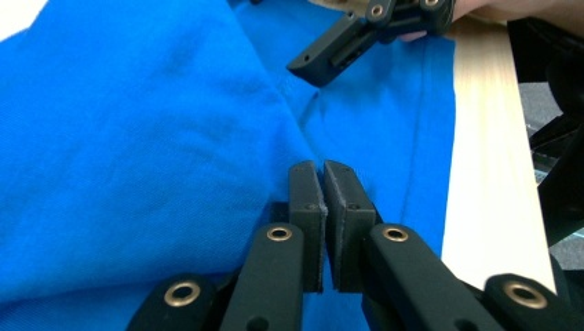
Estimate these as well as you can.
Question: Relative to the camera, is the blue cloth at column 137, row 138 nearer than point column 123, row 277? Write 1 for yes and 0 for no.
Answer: 0

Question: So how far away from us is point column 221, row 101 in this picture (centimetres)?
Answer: 14 cm

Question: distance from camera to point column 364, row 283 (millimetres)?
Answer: 78 mm

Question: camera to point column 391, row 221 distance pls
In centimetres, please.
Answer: 13 cm

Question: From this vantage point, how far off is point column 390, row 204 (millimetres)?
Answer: 131 mm

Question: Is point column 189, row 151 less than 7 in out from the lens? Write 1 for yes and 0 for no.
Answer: 1

